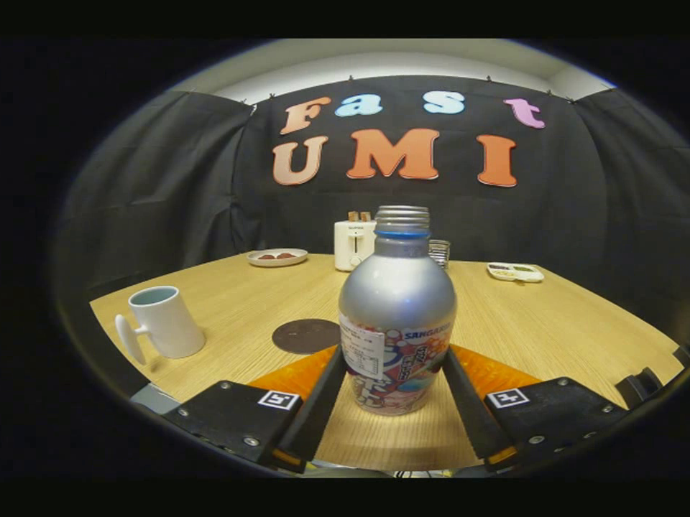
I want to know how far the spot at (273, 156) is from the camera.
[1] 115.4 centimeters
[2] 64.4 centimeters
1
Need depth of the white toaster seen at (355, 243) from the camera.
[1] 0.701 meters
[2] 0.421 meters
1
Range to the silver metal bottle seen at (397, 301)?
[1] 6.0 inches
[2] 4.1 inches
2
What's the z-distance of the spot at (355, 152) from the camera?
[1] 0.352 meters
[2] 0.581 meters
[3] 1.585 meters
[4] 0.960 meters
4
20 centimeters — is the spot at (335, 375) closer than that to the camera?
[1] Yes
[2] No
1
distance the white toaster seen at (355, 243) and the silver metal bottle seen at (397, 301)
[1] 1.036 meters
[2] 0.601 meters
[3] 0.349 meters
2
